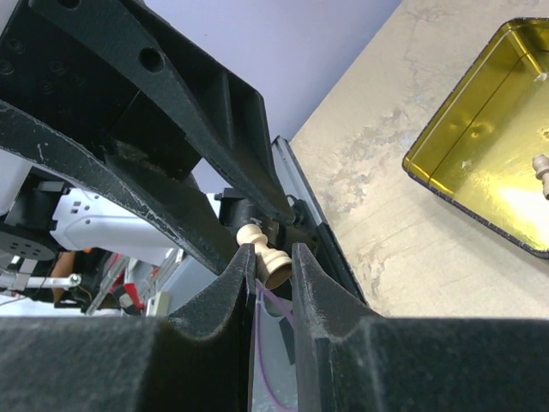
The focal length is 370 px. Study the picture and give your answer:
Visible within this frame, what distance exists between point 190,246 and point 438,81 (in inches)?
16.46

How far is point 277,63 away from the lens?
63.5 centimetres

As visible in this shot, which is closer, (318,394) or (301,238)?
(318,394)

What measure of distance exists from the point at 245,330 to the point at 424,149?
35.1cm

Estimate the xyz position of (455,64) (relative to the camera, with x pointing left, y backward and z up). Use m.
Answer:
(-0.219, -0.446, 0.170)

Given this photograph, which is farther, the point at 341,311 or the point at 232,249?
the point at 232,249

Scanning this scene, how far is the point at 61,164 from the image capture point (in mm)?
157

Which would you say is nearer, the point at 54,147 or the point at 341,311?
the point at 341,311

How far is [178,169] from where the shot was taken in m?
0.20

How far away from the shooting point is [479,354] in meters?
0.03

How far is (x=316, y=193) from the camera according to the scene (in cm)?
57.4

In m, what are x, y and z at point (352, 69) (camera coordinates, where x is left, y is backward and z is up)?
(-0.131, -0.623, 0.227)

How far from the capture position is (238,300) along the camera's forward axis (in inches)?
3.47

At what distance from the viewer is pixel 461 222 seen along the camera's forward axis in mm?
364

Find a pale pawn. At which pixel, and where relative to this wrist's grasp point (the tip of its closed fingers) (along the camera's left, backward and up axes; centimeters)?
(268, 258), offset (0.2, 0.8, -0.2)

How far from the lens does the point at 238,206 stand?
43.8 centimetres

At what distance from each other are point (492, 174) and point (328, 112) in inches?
13.14

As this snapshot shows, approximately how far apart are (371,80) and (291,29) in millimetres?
156

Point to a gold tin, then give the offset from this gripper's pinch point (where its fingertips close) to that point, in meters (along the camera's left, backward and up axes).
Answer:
[491,146], offset (-0.215, -0.214, 0.076)
